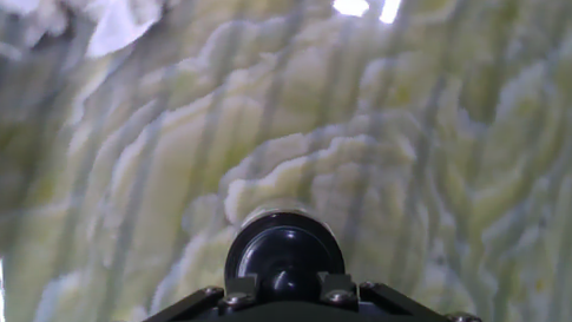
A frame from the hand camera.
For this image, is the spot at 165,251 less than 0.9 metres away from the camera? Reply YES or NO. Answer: YES.
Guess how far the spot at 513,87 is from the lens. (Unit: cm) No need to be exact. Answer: The depth is 40 centimetres.
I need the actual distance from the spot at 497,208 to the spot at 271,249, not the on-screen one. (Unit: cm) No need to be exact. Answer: I'd say 20 centimetres.
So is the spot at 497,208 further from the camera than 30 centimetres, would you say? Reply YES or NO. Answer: YES.
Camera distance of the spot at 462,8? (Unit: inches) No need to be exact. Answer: It's roughly 16 inches from the lens.
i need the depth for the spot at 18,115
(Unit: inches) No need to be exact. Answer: The depth is 16 inches.
